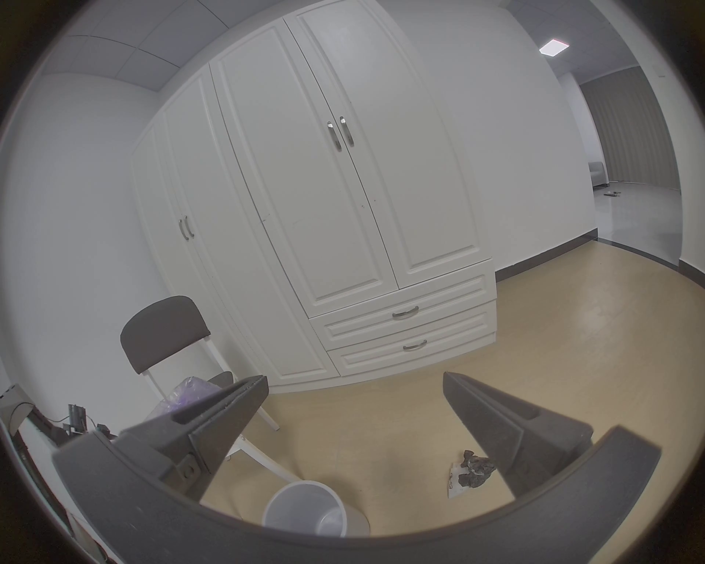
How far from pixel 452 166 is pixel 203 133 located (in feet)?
3.35

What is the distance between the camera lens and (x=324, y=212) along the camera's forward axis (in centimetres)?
65.0

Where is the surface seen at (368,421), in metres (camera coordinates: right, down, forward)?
(0.069, 0.588, 0.700)

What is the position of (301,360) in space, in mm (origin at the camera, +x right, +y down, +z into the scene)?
(-258, 386, 901)

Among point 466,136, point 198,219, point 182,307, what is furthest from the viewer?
point 466,136

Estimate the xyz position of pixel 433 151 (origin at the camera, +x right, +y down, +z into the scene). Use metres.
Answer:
(0.277, -0.449, 0.542)

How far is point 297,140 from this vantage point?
1.847ft

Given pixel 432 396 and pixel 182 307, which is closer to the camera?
pixel 182 307

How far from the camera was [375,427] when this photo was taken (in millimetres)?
663

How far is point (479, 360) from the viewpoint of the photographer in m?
0.75

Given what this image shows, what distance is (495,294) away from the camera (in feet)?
2.26

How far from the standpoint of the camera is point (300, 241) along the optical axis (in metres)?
0.69

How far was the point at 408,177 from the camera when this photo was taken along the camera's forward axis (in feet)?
1.92

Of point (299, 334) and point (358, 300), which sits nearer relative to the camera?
point (358, 300)

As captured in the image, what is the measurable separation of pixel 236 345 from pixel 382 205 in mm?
1000

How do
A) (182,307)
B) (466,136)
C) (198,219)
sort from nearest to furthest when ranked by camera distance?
(182,307) → (198,219) → (466,136)

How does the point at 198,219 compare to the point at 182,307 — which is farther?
the point at 198,219

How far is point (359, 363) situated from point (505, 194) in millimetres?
1421

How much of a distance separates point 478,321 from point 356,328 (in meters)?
0.54

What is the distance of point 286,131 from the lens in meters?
0.55

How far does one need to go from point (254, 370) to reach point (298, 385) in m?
0.28

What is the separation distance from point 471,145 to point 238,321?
5.648ft

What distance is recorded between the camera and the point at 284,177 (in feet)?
2.01
